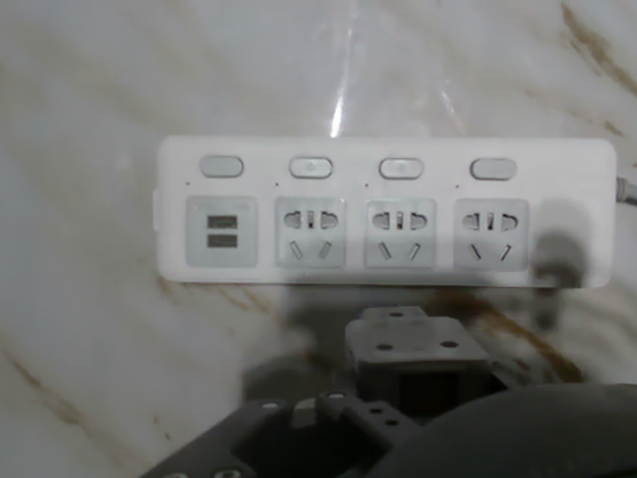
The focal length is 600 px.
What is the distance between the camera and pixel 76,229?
About 12.3 inches
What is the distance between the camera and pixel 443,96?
About 12.0 inches
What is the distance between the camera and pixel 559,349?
About 12.2 inches
